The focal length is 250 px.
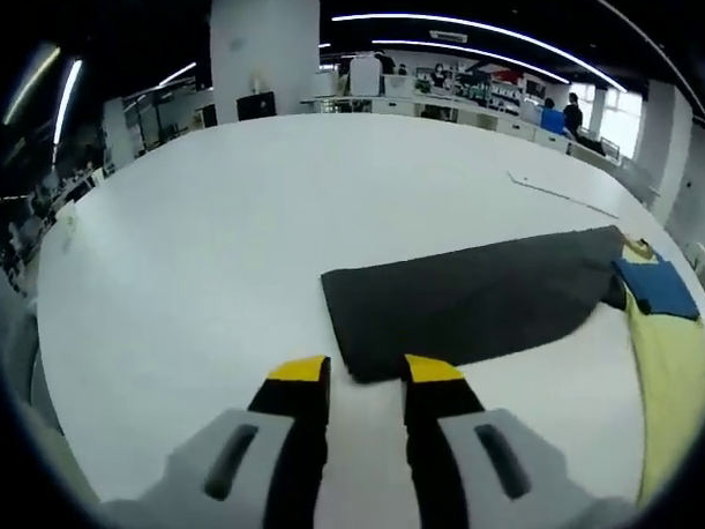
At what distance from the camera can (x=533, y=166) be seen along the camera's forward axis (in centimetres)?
42.9

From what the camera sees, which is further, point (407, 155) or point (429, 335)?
point (407, 155)

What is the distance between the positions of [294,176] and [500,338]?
0.34 meters

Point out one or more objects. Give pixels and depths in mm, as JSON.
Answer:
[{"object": "grey sleeve", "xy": [467, 306], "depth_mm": 157}, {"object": "white table", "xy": [190, 214], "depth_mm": 288}, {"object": "sheet", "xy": [548, 190], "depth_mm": 328}]

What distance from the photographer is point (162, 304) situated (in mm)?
168

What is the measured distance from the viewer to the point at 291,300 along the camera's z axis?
0.17 metres

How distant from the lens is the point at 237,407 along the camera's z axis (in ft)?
0.37

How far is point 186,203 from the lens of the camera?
12.52 inches

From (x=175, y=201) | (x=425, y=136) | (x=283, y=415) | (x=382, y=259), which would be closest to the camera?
(x=283, y=415)

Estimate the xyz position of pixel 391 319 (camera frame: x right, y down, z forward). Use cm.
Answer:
(2.5, 3.6, 15.6)

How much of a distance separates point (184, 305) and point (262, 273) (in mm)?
78

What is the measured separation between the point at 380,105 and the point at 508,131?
45.34 inches

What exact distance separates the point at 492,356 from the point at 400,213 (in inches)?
6.99

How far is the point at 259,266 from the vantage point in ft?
0.66

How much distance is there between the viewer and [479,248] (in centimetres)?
20.4

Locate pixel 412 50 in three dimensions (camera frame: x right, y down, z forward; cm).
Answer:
(135.2, -504.8, 396.0)

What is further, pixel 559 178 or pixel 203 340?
pixel 559 178

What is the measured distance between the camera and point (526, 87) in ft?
8.95
